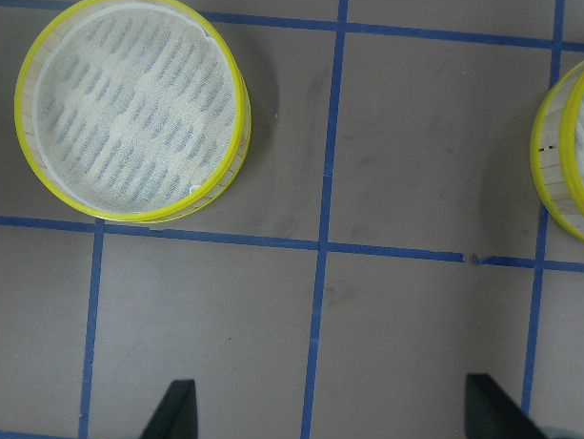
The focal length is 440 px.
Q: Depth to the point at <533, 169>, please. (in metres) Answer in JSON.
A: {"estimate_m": 0.471}
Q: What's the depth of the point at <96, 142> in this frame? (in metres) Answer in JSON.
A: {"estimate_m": 0.456}
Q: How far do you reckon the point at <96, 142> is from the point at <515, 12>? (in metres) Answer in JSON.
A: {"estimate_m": 0.468}
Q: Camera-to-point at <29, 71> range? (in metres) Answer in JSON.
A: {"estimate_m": 0.427}
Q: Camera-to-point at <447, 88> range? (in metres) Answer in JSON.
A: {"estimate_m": 0.476}
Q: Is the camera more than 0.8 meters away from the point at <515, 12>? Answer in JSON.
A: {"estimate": false}
